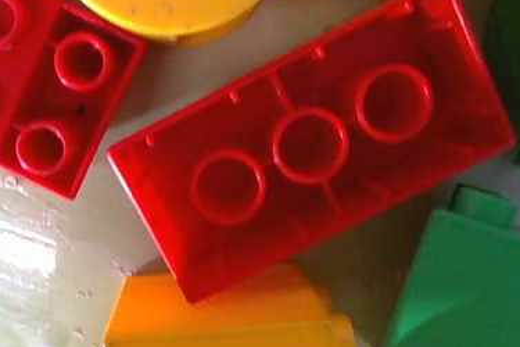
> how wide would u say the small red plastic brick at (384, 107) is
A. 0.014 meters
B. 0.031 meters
B
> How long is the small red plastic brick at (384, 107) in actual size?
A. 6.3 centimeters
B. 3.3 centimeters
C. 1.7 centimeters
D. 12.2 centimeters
A
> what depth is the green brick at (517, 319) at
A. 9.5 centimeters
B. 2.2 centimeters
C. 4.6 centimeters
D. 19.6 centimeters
A
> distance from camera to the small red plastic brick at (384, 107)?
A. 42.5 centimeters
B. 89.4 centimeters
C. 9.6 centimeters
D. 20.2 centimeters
C
